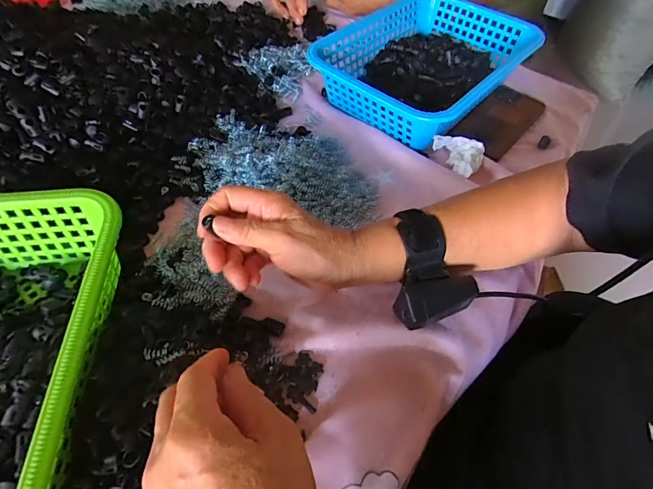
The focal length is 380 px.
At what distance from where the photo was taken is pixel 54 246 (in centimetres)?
35.9

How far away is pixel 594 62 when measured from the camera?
128.0cm

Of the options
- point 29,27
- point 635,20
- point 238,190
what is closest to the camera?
point 238,190

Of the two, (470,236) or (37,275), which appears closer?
(470,236)

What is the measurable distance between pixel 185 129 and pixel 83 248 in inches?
6.98

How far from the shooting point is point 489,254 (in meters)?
0.331

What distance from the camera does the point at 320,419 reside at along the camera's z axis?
0.311m

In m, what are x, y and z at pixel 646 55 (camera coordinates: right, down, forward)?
(1.153, -0.680, 1.280)

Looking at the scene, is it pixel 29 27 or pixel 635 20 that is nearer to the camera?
pixel 29 27

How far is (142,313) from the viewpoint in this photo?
12.85 inches

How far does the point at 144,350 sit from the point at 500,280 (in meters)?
0.328

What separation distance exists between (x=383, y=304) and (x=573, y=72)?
1.440 m

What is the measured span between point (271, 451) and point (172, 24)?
69.8cm

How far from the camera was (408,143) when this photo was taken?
46.8 centimetres

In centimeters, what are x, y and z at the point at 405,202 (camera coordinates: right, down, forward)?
(9.3, -4.9, 43.5)

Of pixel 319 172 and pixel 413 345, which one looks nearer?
pixel 413 345

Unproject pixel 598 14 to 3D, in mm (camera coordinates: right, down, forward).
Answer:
(914, -774, 1194)

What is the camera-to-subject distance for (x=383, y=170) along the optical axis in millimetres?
462

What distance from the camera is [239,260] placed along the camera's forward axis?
319 millimetres

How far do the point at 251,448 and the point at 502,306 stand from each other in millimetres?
258

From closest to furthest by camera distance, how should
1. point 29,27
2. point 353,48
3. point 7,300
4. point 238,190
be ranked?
point 238,190 < point 7,300 < point 29,27 < point 353,48

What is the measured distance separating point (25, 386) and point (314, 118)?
16.31 inches

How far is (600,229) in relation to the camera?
0.973 ft
